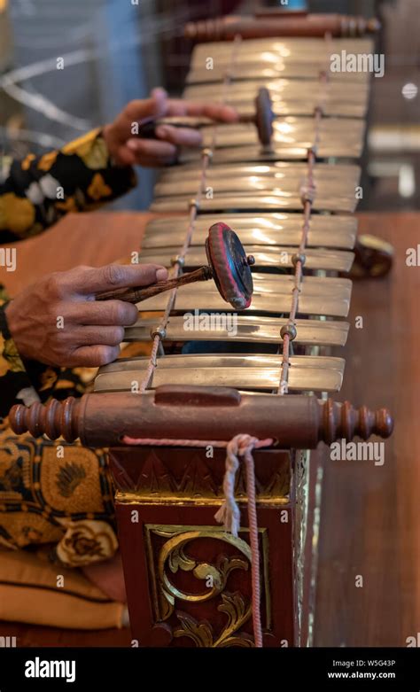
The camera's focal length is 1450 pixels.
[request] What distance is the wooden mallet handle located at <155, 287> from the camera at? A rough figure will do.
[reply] About 146 centimeters from the camera.
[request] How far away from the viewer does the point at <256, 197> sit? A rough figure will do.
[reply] That's 169 centimeters.
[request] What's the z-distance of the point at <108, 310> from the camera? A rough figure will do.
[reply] That's 147 centimeters.
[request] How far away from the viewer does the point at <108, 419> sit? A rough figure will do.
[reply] 132 centimeters or so.
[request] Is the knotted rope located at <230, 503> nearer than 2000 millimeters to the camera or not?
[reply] Yes
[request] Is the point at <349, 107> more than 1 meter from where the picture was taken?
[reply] Yes
